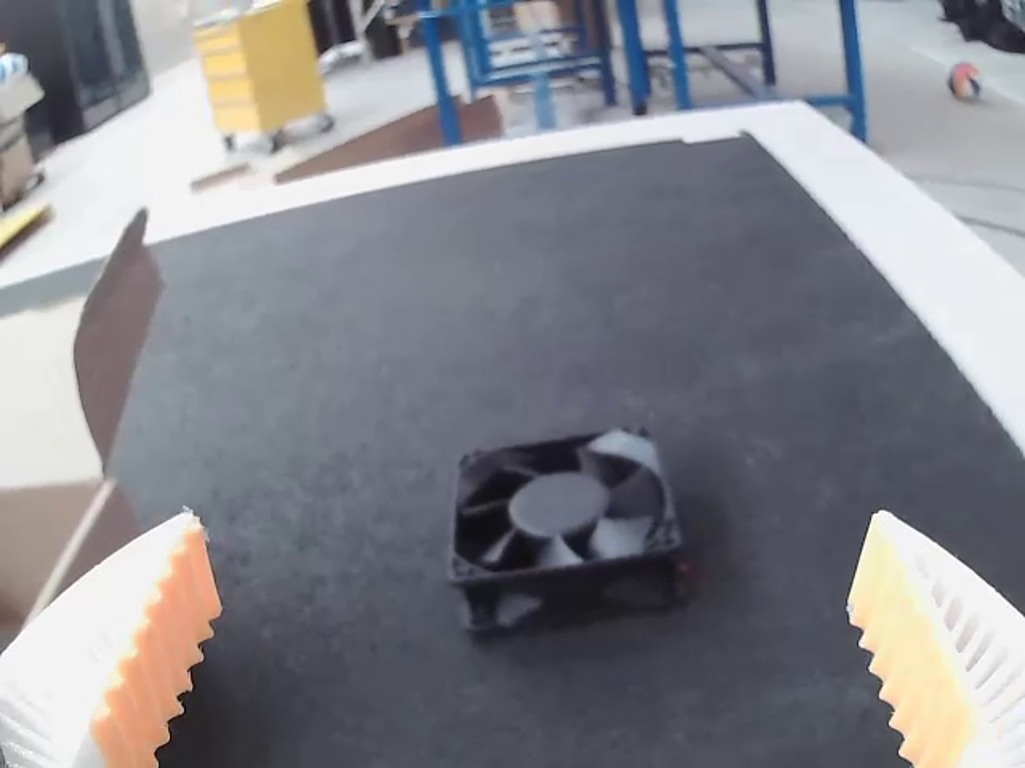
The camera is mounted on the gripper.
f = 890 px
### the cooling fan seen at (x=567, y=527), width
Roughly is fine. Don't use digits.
Ninety-three millimetres

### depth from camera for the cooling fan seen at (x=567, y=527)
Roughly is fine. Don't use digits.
Three hundred sixty millimetres

